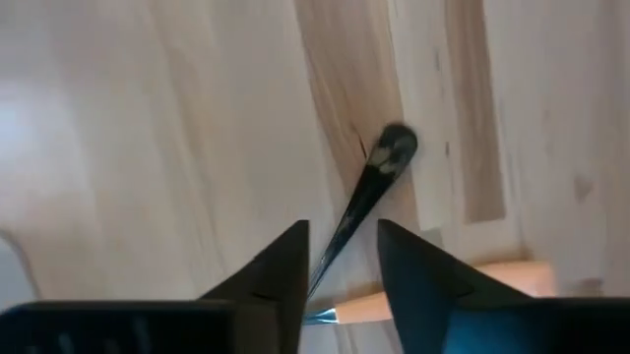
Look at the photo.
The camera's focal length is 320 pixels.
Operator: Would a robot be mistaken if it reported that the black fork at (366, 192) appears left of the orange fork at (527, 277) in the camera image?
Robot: No
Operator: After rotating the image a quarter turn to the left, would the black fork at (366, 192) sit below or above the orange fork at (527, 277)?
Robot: Below
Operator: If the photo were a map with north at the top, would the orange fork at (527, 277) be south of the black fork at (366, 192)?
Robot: Yes
